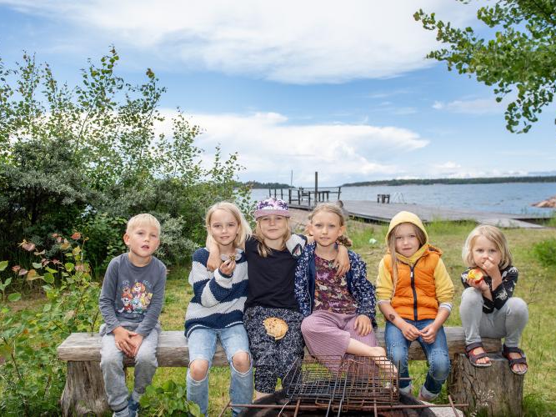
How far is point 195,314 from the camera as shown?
354 cm

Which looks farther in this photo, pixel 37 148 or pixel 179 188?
pixel 179 188

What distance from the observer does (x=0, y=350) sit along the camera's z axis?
128 inches

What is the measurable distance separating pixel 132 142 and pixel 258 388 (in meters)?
7.49

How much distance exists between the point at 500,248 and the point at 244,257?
6.17 ft

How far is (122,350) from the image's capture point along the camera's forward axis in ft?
10.9

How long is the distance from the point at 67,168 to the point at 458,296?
275 inches

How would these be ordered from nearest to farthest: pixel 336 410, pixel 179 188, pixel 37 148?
pixel 336 410 < pixel 37 148 < pixel 179 188

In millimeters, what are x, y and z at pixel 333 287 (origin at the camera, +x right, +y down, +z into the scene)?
(413, 583, 3592)

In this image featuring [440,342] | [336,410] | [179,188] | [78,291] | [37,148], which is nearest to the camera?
[336,410]

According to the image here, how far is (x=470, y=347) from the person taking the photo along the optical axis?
3.44 metres

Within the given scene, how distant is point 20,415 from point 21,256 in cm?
522

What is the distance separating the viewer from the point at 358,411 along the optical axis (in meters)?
2.35

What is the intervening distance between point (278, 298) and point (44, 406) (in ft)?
6.12

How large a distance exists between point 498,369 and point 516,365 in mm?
121

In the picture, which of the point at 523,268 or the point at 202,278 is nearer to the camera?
the point at 202,278

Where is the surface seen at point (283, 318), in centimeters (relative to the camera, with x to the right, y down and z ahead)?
(4, 79, 351)

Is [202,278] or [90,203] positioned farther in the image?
[90,203]

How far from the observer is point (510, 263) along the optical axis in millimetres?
3587

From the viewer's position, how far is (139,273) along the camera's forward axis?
3571 mm

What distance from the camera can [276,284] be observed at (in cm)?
361

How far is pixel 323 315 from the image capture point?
346 centimetres

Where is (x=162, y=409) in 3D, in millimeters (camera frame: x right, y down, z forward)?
(-720, 1260, 3063)
